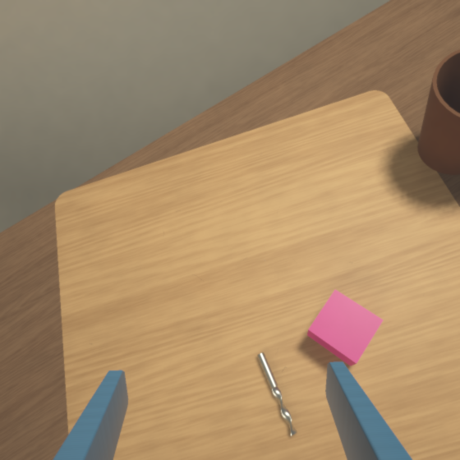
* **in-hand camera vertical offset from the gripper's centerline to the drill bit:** down: 13 centimetres
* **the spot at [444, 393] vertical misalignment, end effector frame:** down: 12 centimetres
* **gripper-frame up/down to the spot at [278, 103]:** up: 10 centimetres
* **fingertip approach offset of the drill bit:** 14 centimetres
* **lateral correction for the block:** right: 10 centimetres
